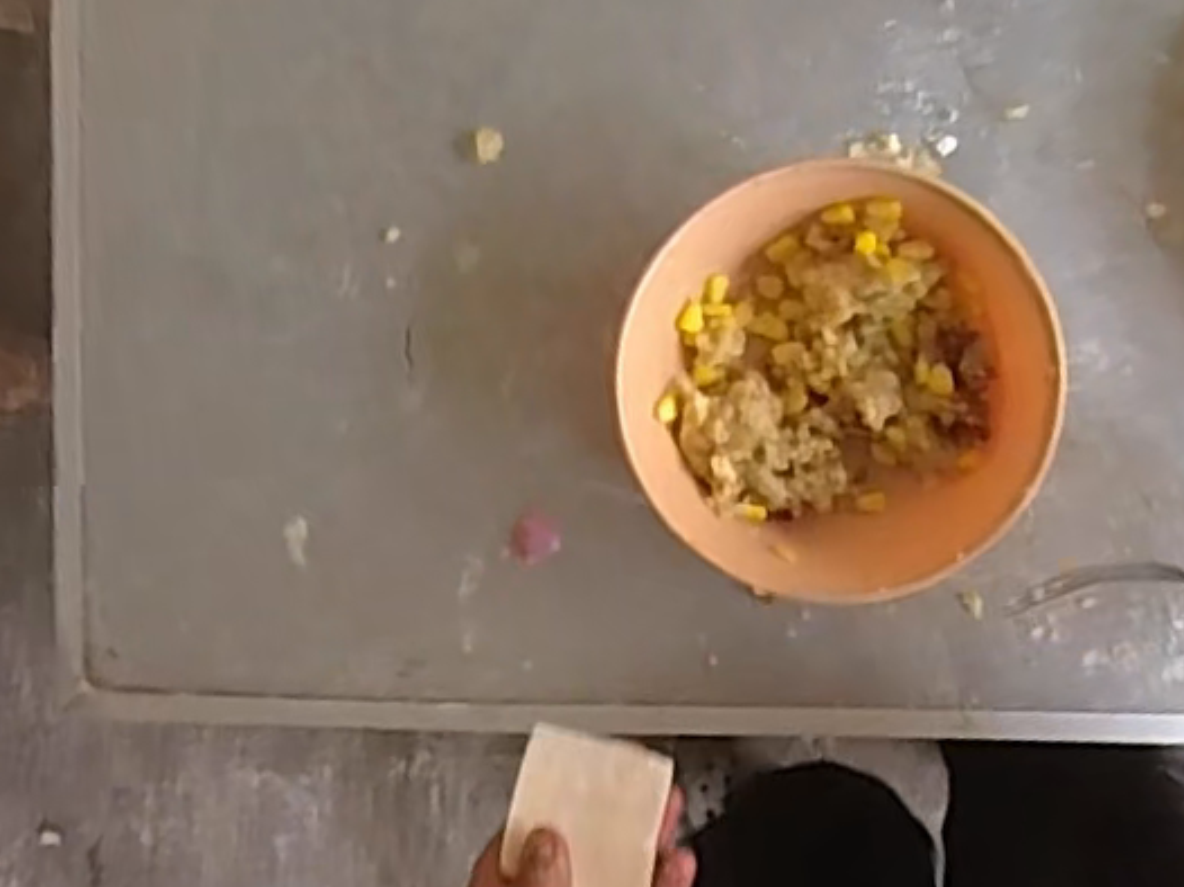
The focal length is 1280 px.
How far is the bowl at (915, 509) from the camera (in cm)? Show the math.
Endpoints: (613, 380), (1066, 380)
Real span ≈ 16.0 cm
Span in the image = 1066 − 613 = 453 px
Depth = focal length × real span / span in the image = 1280 × 16.0 / 453 = 45.2 cm
